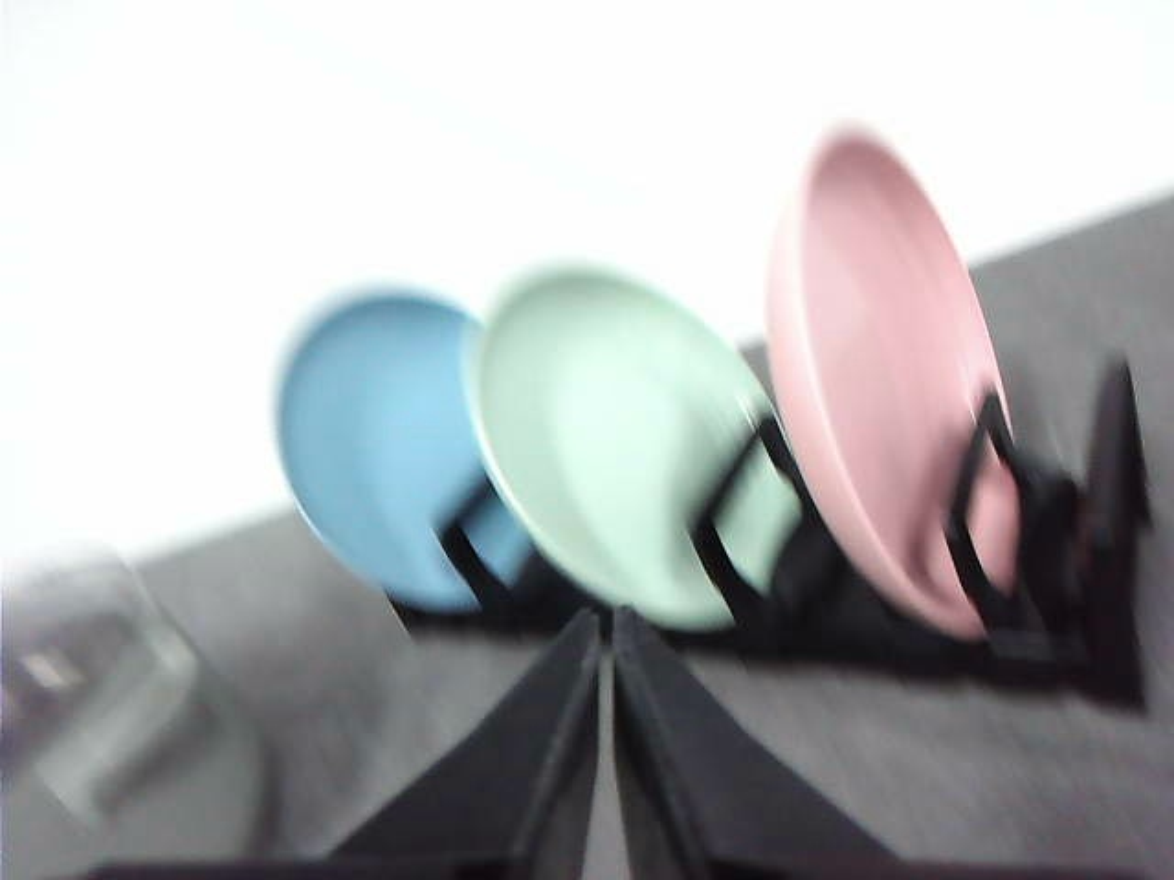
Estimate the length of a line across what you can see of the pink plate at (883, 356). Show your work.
Physical size ≈ 19.0 cm
Edges: (819, 151), (962, 637)
Apparent size = √((962 − 819)² + (637 − 151)²) = 507 px
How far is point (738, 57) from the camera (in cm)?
65.0
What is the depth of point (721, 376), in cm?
48.7
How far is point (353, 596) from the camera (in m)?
0.603
